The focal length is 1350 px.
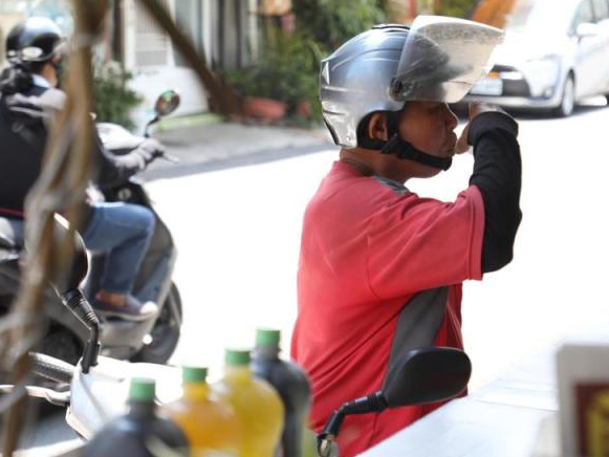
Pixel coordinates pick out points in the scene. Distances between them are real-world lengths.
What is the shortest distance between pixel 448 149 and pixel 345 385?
0.59 metres

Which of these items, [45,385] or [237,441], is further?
[45,385]

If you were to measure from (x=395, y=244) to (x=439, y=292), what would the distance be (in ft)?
0.61

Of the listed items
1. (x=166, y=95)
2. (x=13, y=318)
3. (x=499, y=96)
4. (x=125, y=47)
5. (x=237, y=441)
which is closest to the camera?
(x=13, y=318)

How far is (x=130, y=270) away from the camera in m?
5.71

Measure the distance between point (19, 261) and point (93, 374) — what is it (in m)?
1.77

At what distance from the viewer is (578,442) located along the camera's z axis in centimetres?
141

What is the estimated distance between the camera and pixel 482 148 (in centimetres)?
298

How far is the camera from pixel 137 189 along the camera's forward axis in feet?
19.6

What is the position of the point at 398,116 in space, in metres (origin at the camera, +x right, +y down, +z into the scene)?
(0.21, -0.25, 2.98)

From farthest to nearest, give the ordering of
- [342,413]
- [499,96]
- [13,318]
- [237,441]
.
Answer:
[499,96], [342,413], [237,441], [13,318]

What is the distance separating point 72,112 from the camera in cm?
105

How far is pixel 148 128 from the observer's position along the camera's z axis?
20.1ft

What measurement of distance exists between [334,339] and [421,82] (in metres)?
0.58

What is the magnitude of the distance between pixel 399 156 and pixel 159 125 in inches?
470

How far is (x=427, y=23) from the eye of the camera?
2.93 metres

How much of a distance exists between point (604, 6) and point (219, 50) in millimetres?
6072

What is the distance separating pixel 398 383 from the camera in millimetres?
2440

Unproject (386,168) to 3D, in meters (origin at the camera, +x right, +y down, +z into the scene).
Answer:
(0.18, -0.13, 3.01)

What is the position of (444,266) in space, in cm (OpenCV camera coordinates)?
(29, 8, 276)

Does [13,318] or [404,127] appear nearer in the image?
[13,318]

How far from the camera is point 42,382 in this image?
463cm

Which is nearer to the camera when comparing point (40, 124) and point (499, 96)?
point (40, 124)
